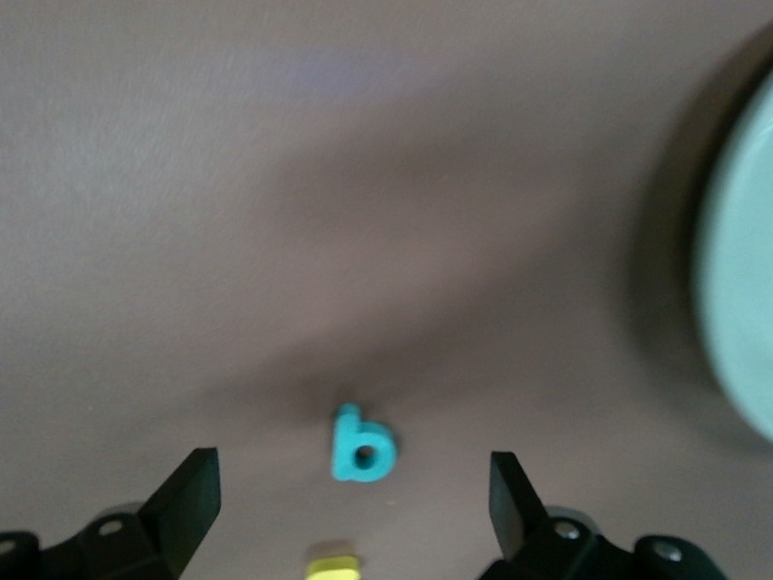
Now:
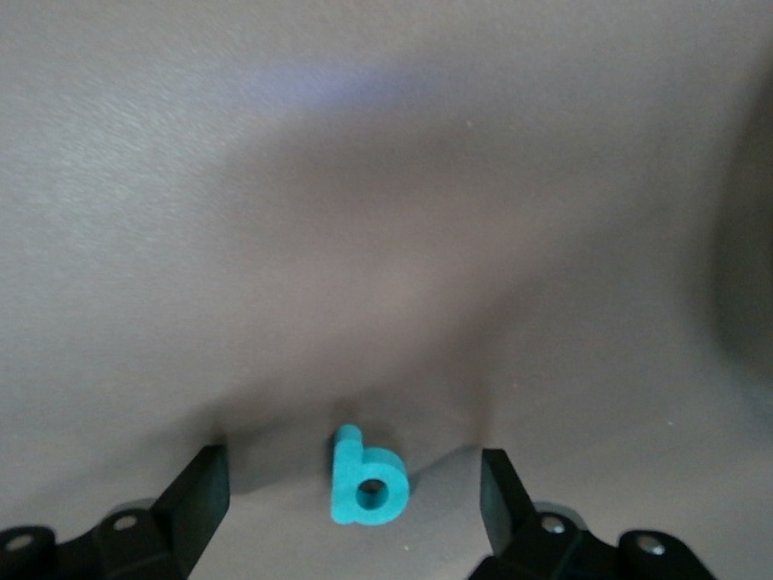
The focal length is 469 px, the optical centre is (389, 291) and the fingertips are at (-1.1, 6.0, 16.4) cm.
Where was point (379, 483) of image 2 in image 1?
[372, 449]
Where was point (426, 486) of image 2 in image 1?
[409, 452]
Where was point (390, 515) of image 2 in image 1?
[380, 474]
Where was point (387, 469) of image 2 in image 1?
[379, 438]
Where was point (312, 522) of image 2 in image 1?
[315, 476]
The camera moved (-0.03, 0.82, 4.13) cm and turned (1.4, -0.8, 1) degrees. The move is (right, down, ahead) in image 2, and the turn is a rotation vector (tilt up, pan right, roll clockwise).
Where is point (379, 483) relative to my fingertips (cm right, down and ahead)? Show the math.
Same point in image 1: (372, 449)
Lens distortion: small
With the camera's turn undone = (372, 449) rotated by (-1.4, 0.8, -1) degrees = (381, 462)
Parallax in y = 462 - 483 = -21 px
Pixels from centre = 462 - 291 = 171 px
Depth = (focal length · move down - pixels from centre · move ahead) / parallax = (469 · 0.82 - 171 · 4.13) / (-21) = (384.58 - 706.23) / (-21) = -321.65 / (-21) = 15.3 cm
Right of the camera = (x - centre x) · depth / focal length = (379 - 389) · 15.3 / 469 = -0.3 cm
Down from the camera = (y - centre y) · depth / focal length = (483 - 291) · 15.3 / 469 = 6.3 cm
Offset = (right, down, depth) - fingertips = (-0.3, 6.3, 15.3) - (-1.1, 6.0, 16.4) = (0.8, 0.3, -1.1) cm
Between the fingers? yes
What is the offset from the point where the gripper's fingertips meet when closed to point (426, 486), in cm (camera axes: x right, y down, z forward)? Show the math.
Same point in image 1: (409, 452)
Lens distortion: small
With the camera's turn undone = (409, 452) rotated by (-1.4, 0.8, -1) degrees = (419, 465)
Parallax in y = 465 - 486 = -21 px
Pixels from centre = 465 - 291 = 174 px
Depth = (focal length · move down - pixels from centre · move ahead) / parallax = (469 · 0.82 - 174 · 4.13) / (-21) = (384.58 - 718.62) / (-21) = -334.04 / (-21) = 15.9 cm
Right of the camera = (x - centre x) · depth / focal length = (426 - 389) · 15.9 / 469 = 1.3 cm
Down from the camera = (y - centre y) · depth / focal length = (486 - 291) · 15.9 / 469 = 6.6 cm
Offset = (right, down, depth) - fingertips = (1.3, 6.6, 15.9) - (-1.1, 6.0, 16.4) = (2.4, 0.6, -0.5) cm
Between the fingers? maybe
